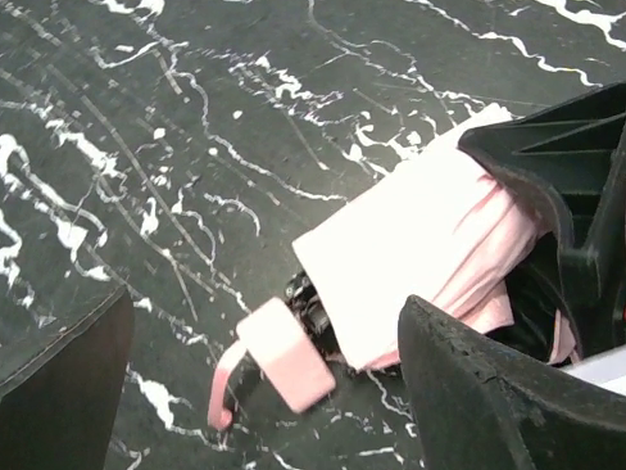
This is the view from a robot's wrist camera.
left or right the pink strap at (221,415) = Left
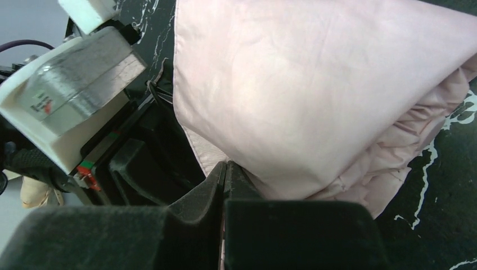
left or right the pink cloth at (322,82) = Right
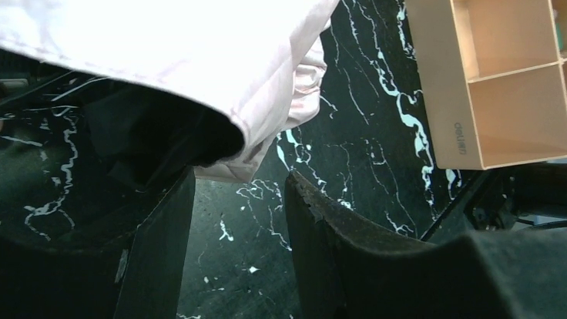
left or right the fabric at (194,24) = Left
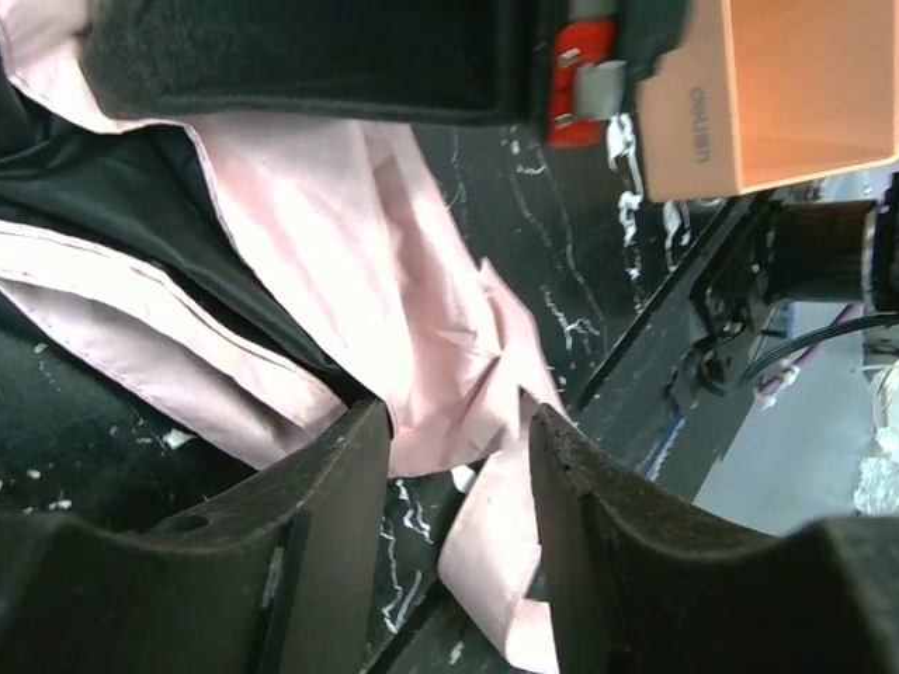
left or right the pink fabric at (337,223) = Left
